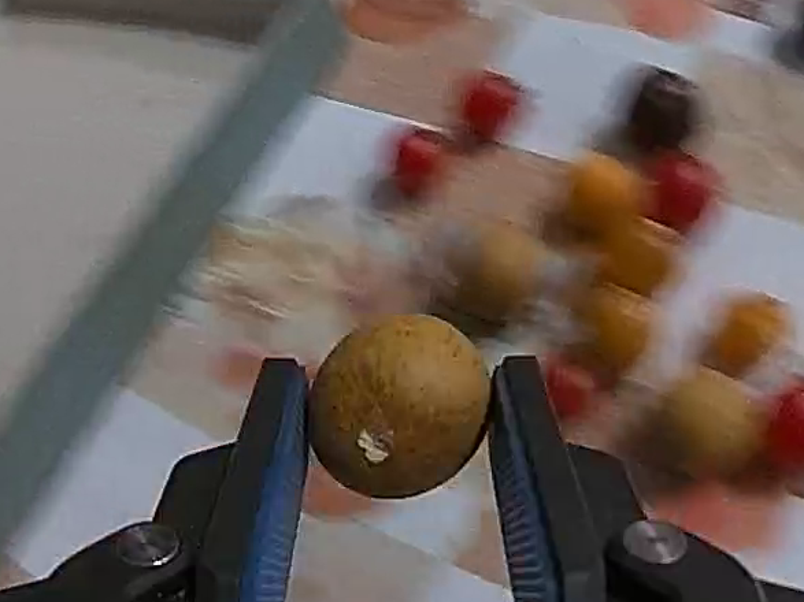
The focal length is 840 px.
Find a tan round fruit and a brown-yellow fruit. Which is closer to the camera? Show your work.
Tan round fruit: at (403, 391), depth ≈ 11.0 cm
Brown-yellow fruit: at (707, 423), depth ≈ 17.5 cm
Depths: 11.0 < 17.5
Answer: tan round fruit
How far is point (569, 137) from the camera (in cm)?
26.4
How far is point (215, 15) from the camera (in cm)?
33.3
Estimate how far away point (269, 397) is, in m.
0.108
